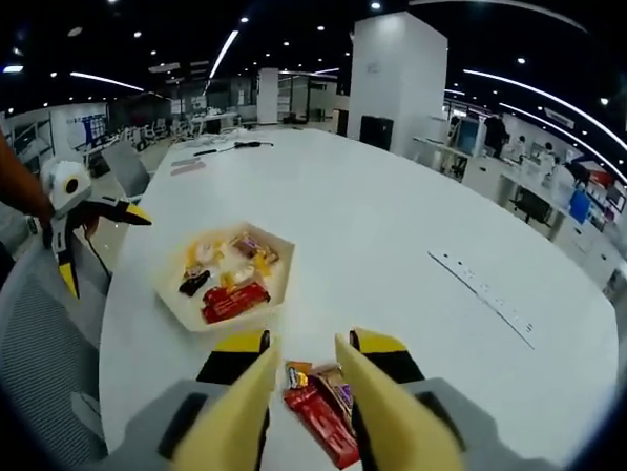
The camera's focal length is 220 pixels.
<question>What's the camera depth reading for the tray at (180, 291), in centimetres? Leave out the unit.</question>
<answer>26.9</answer>
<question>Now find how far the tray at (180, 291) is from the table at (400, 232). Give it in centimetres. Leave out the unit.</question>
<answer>42.2</answer>
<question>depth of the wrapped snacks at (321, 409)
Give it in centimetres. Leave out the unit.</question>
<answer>15.9</answer>
